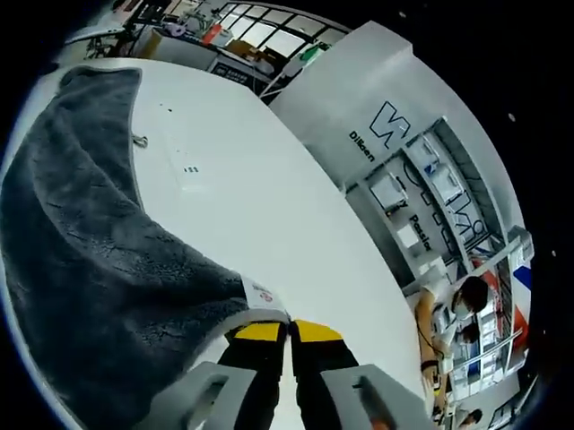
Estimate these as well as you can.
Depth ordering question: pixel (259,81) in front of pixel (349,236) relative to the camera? No
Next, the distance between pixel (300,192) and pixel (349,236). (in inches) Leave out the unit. 8.1
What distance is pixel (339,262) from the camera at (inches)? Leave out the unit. 16.8
